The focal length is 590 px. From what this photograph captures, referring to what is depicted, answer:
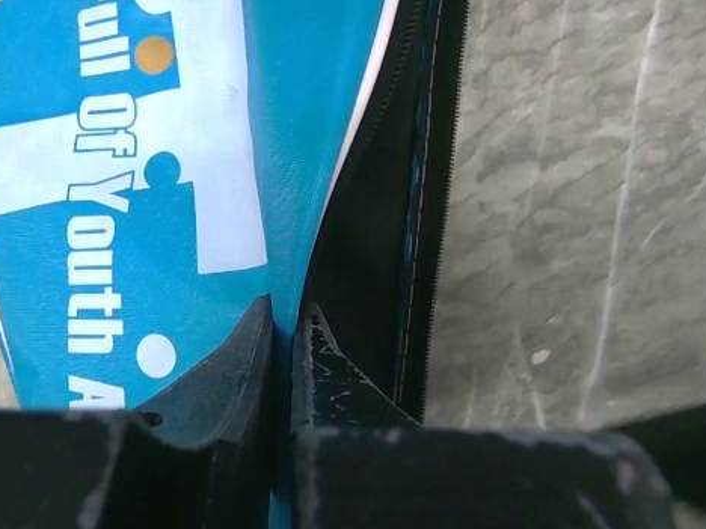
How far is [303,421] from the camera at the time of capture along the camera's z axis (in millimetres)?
79

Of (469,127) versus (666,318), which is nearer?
(469,127)

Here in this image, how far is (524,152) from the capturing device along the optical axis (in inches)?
9.54

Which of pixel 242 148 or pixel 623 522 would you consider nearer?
pixel 623 522

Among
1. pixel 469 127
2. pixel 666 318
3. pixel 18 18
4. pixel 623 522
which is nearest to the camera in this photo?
pixel 623 522

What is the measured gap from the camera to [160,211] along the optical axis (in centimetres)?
17.6

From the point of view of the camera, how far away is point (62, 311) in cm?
18.0

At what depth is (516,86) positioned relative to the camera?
0.240 meters

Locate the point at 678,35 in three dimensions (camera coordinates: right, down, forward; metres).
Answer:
(0.138, -0.098, 0.254)

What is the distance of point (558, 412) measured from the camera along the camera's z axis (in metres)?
0.250

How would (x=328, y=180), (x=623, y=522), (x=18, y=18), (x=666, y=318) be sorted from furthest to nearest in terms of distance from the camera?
(x=666, y=318) > (x=18, y=18) > (x=328, y=180) > (x=623, y=522)

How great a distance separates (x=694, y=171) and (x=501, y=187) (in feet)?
0.291

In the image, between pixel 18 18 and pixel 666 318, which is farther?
pixel 666 318

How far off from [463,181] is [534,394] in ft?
0.301

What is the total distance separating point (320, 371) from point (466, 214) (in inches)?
6.05

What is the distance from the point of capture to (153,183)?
17.7 cm

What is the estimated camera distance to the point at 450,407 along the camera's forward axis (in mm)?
240

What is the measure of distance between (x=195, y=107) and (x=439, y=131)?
0.098 meters

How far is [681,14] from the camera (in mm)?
254

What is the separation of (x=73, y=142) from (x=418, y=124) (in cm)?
12.1

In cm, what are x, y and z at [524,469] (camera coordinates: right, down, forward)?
(1.0, 1.1, 3.4)

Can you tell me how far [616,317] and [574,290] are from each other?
0.023 m

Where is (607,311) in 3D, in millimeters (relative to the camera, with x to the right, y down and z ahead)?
(106, 19, 253)
